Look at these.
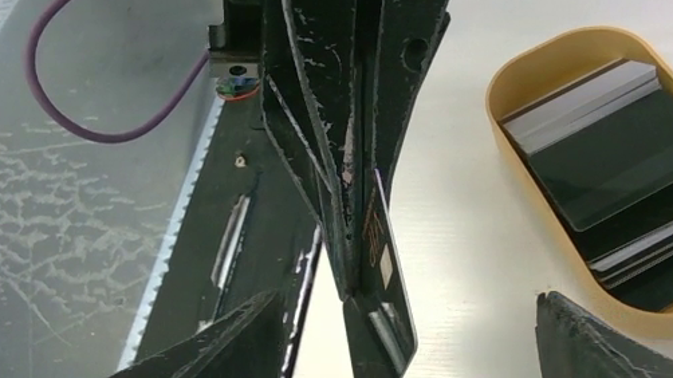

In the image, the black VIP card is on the right.
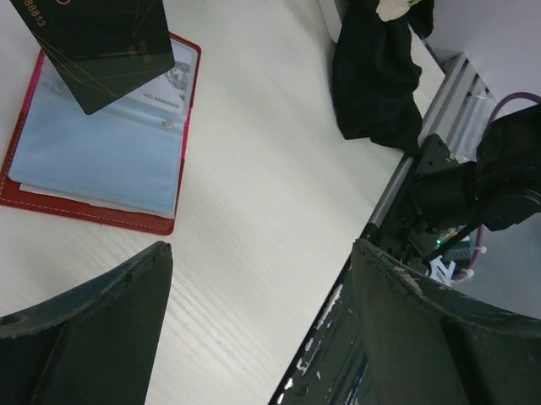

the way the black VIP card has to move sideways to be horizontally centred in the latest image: right.
